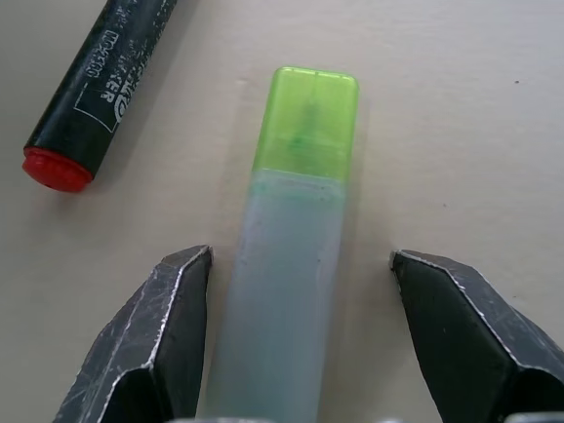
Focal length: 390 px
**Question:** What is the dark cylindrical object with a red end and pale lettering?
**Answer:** A marker pen

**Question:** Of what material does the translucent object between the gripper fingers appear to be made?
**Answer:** Plastic

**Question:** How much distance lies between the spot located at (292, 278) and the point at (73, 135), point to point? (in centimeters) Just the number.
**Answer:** 6.7

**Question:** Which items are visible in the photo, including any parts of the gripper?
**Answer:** A marker, a translucent green-ended object, two black gripper fingers

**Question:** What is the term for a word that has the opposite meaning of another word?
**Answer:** An antonym

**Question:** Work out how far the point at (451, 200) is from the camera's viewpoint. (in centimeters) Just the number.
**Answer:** 11.2

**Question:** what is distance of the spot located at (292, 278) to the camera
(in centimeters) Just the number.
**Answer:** 8.9

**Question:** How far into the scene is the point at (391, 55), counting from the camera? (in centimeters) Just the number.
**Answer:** 12.8

